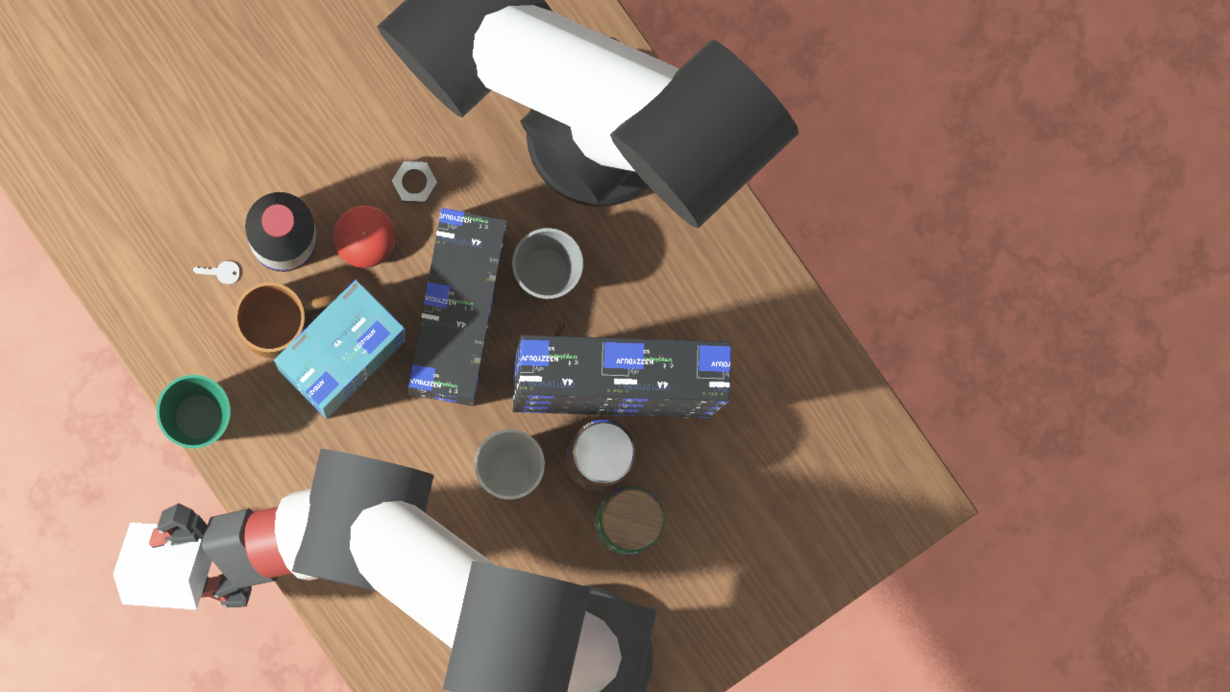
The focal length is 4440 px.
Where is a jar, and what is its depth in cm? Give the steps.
Location: (629, 520)
Edge pixels: (605, 545), (654, 496)
Size in the image = sqrt((654 - 605)**2 + (545 - 496)**2) = 69 px
Physical size ~ 6.9 cm
Distance from the camera = focal length * physical size / size in the image = 4440 * 6.9 / 69 = 444.0 cm
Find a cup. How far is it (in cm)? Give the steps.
Location: (547, 263)
Edge pixels: (522, 239), (571, 288)
Size in the image = sqrt((571 - 522)**2 + (288 - 239)**2) = 69 px
Physical size ~ 7.1 cm
Distance from the camera = focal length * physical size / size in the image = 4440 * 7.1 / 69 = 456.9 cm
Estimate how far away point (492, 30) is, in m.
3.850
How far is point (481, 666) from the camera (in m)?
3.853
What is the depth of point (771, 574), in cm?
434.7
